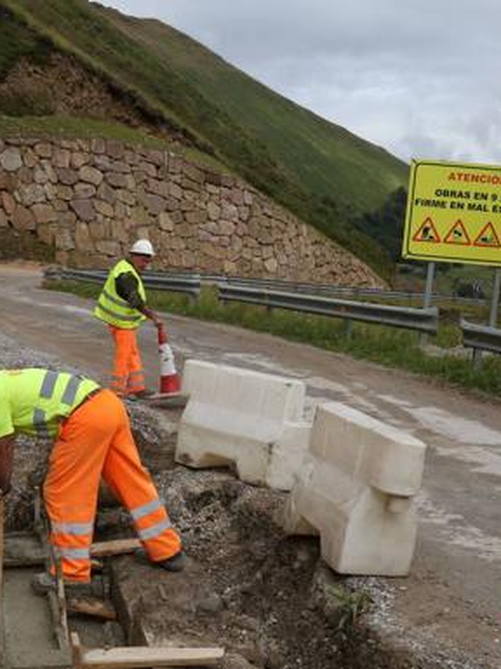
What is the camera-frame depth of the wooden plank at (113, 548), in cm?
637.1
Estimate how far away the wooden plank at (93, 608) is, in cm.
612.9
